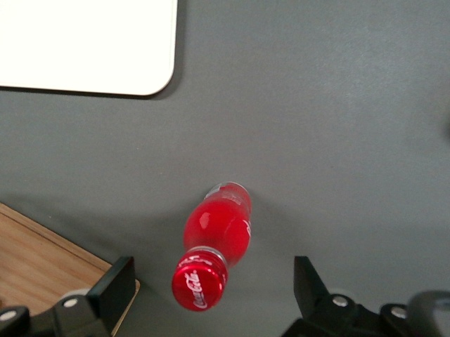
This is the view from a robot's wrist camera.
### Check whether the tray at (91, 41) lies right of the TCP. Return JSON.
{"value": false}

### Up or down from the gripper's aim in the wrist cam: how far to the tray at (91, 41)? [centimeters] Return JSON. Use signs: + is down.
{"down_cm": -17.7}

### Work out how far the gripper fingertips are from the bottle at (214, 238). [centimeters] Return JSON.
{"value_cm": 2.6}

